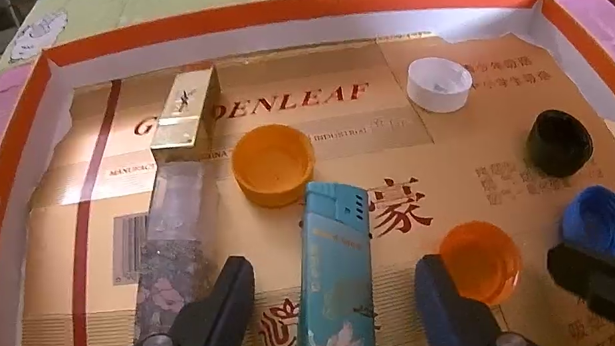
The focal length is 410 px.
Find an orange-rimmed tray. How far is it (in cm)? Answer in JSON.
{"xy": [9, 174], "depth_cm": 13.5}
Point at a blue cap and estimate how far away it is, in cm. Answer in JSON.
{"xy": [598, 221], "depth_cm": 14.1}
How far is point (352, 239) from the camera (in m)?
0.130
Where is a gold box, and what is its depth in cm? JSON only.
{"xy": [185, 114], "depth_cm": 15.6}
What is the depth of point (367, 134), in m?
0.175
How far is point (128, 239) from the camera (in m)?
0.138
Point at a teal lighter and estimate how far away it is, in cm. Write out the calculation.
Location: (338, 307)
Edges: (299, 309), (373, 307)
Apparent size = √((373 − 299)² + (309 − 307)²) = 74 px
True size ≈ 2.2 cm
Distance from the camera = focal length × true size / apparent size = 410 × 2.2 / 74 = 12.2 cm
